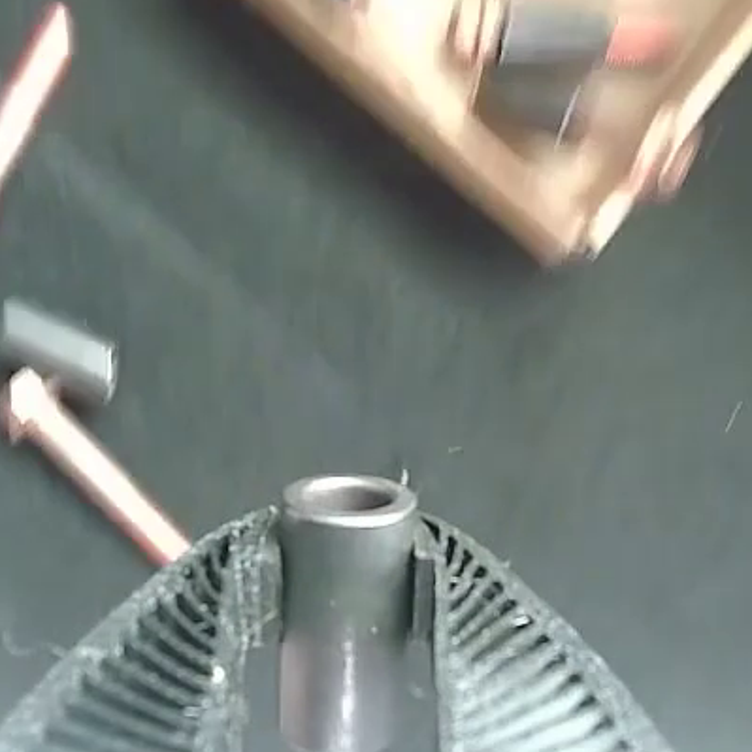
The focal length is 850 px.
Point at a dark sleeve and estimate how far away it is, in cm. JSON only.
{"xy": [345, 654], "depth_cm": 11.7}
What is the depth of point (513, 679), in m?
0.09
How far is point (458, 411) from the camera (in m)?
0.28
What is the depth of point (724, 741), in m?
0.29
